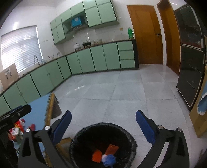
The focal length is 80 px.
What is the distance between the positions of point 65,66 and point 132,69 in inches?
78.97

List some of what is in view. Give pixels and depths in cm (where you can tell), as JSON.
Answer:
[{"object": "blue scrap", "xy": [109, 160]}, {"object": "bin", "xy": [103, 124], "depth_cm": 42.9}, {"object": "orange packets", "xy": [112, 149], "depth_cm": 42.4}]

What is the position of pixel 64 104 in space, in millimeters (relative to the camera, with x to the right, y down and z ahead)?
(-667, 281, 1218)

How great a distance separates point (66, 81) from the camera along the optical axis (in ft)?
7.473

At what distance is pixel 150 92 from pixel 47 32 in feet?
11.465

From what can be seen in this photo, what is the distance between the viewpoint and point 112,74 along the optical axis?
1.891 m

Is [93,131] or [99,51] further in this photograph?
[99,51]

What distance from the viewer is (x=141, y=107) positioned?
83.8cm

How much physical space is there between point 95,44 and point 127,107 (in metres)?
1.792

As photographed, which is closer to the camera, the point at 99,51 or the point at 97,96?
the point at 97,96

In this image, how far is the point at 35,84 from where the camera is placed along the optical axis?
1333 millimetres

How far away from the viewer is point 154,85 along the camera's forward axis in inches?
44.49

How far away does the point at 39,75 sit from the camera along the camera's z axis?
56.07 inches

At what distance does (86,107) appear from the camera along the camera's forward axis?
1046 millimetres

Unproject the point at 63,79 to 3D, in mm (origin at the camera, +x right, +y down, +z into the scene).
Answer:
(-1229, -259, 2212)

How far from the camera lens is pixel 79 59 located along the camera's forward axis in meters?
2.183

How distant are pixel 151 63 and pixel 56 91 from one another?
9.451ft

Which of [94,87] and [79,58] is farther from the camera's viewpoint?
[79,58]
